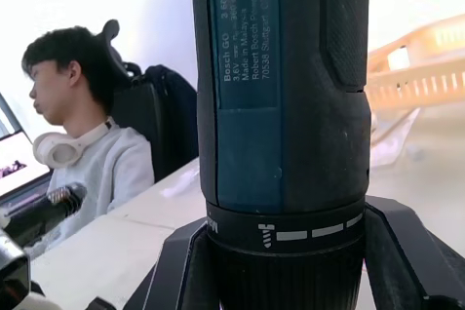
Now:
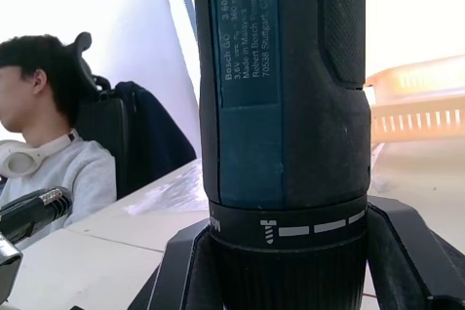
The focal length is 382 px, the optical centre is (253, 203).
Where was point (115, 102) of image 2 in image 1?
[146, 87]
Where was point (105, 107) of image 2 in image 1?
[138, 93]
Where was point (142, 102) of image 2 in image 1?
[172, 85]
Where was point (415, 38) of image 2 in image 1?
out of view
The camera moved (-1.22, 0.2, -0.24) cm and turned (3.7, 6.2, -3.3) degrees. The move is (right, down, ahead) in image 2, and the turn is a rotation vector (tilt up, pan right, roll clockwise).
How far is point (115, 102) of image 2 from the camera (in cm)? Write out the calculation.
In image 1: (146, 87)
Lens distortion: small
Corrected for the turn = (146, 87) rotated by (-3.7, -6.2, 3.3) degrees = (109, 103)
Shift in x = 109 − 115 = -6 px, too small to triangulate
Estimated depth ≈ 93.9 cm
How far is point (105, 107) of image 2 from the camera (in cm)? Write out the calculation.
In image 1: (138, 93)
Lens distortion: small
Corrected for the turn = (138, 93) rotated by (-3.7, -6.2, 3.3) degrees = (100, 108)
Shift in x = 100 − 105 = -5 px, too small to triangulate
Estimated depth ≈ 95.8 cm
